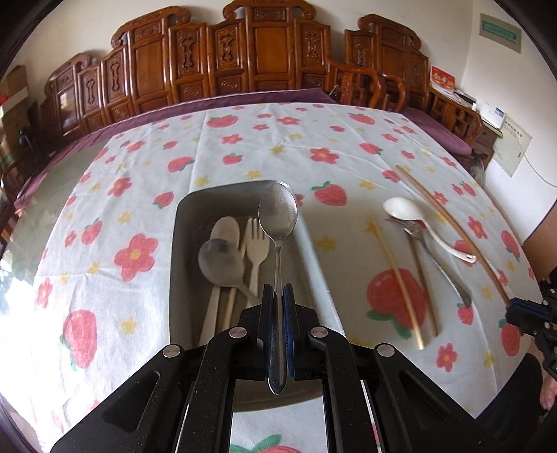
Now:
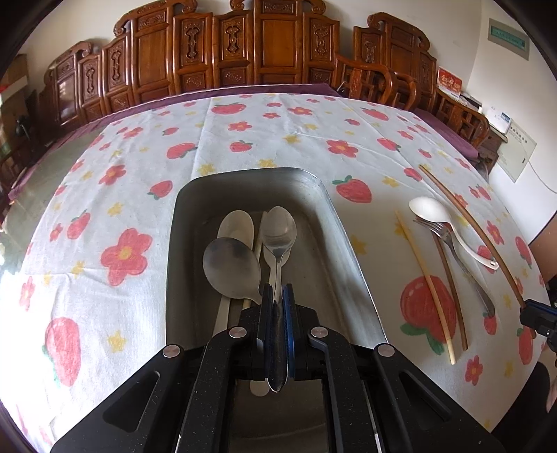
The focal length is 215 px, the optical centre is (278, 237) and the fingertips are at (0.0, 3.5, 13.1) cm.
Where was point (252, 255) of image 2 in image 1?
[237, 252]
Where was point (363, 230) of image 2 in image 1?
[335, 229]
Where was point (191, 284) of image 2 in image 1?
[189, 277]
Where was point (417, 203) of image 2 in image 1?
[391, 203]
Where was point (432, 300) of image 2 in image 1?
[399, 291]
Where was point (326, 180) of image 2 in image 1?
[305, 187]
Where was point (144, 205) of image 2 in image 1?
[150, 214]
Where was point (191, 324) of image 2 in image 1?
[189, 307]
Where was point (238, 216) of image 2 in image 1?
[227, 221]
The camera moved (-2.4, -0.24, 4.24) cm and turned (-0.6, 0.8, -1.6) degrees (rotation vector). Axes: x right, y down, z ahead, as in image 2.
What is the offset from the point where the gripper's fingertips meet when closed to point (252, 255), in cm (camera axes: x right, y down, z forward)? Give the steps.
In image 1: (237, 252)
Lens distortion: too large to triangulate
Estimated depth ≈ 16.4 cm
Right of the camera = (x − centre x) × depth / focal length = (252 − 278) × 16.4 / 215 = -2.0 cm
Down from the camera = (y − centre y) × depth / focal length = (255 − 237) × 16.4 / 215 = 1.4 cm
Offset = (right, down, depth) − fingertips = (-2.0, 1.4, 16.4) − (0.0, 3.5, 13.1) = (-2.0, -2.1, 3.3) cm
Would closing now pinch that exact spot? no
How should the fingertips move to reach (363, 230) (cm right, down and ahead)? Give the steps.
In image 1: (335, 229)
Lens distortion: too large to triangulate
Estimated depth ≈ 21.9 cm
Right of the camera ≈ 9.3 cm
Down from the camera ≈ -0.8 cm
Offset = (right, down, depth) − fingertips = (9.3, -0.8, 21.9) − (0.0, 3.5, 13.1) = (9.3, -4.3, 8.8) cm
Would closing now pinch that exact spot? no
